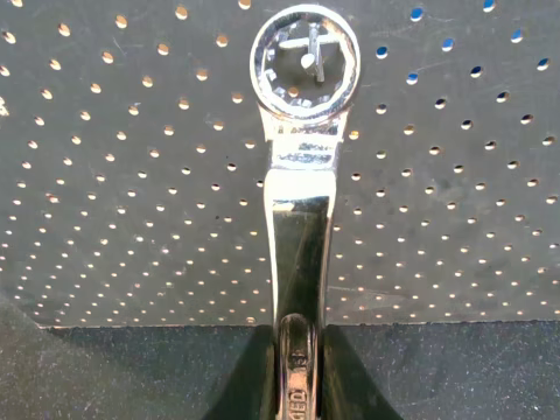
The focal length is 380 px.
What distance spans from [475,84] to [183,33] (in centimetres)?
12.4

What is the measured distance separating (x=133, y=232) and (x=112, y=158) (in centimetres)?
6.0

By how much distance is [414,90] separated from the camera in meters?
0.163

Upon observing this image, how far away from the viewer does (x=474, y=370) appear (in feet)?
0.879

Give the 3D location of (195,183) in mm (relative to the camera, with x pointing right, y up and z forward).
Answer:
(-47, 15, 213)

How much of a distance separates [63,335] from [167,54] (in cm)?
30.4

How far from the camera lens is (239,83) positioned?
168 mm

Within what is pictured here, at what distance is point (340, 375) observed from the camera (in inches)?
2.80

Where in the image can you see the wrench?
(299,222)

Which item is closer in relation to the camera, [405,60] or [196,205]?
[405,60]

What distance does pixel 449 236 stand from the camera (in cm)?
22.6

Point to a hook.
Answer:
[310,53]

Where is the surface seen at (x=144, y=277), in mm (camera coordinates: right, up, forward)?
(-101, -50, 285)

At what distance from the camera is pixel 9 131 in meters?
0.199

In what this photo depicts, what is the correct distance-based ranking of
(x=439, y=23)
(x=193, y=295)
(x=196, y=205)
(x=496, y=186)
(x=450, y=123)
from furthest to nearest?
(x=193, y=295) > (x=196, y=205) > (x=496, y=186) > (x=450, y=123) > (x=439, y=23)

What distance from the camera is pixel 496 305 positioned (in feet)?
0.890

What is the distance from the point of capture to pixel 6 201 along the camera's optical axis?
237mm

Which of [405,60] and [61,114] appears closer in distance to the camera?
[405,60]

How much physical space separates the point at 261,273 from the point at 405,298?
0.107m
